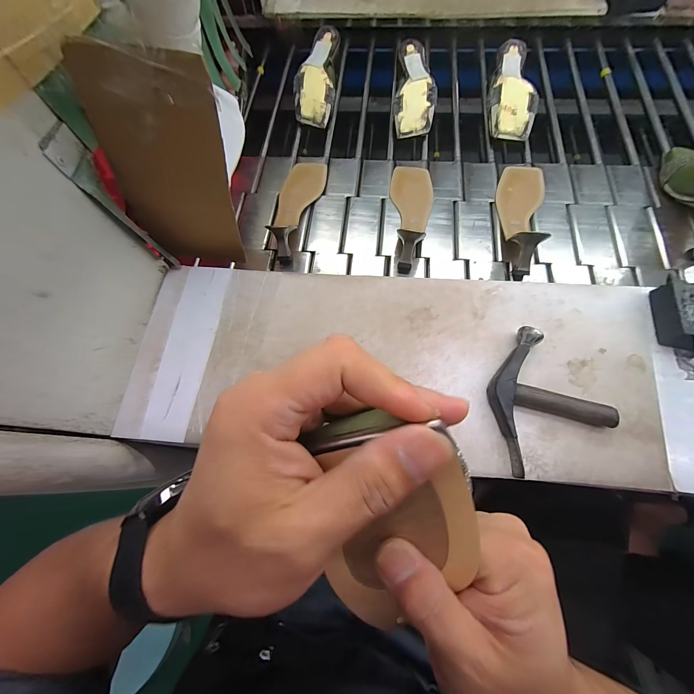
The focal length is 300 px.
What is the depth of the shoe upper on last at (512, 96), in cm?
59.0
